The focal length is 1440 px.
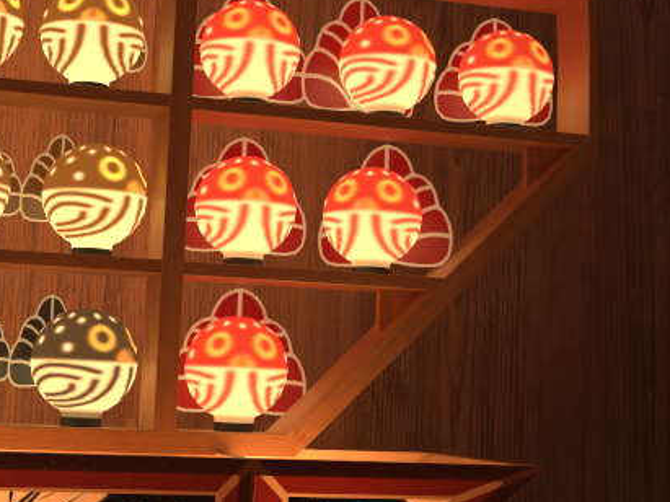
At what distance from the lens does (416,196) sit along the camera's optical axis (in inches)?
79.3

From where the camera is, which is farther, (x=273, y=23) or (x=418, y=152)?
(x=418, y=152)

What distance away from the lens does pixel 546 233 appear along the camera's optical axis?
9.01ft

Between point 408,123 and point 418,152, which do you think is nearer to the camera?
point 408,123

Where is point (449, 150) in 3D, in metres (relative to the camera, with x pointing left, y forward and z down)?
(-0.21, 2.70, -0.19)

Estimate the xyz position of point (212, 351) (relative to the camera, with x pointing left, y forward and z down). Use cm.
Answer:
(16, 189, 13)

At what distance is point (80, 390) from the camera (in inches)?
71.9

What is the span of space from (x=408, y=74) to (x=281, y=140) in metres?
0.63

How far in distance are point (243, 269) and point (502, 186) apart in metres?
0.94

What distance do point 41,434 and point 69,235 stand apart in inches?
10.2

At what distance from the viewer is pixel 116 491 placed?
5.60ft

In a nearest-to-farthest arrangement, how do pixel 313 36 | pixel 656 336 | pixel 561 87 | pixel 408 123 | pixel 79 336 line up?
pixel 79 336
pixel 408 123
pixel 561 87
pixel 313 36
pixel 656 336

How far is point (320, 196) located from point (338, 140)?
0.36 feet

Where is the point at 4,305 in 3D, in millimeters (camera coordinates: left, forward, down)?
(557, 2417, 91)

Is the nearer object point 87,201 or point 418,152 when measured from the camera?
point 87,201

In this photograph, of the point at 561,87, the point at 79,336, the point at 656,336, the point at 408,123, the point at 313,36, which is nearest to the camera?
the point at 79,336

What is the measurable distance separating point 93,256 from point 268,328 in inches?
10.3

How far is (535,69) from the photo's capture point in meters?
2.05

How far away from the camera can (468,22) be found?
2.73 metres

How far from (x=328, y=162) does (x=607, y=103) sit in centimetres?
59

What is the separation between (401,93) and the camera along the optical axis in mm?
2007

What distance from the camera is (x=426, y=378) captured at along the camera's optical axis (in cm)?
265

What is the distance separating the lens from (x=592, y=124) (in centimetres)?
209
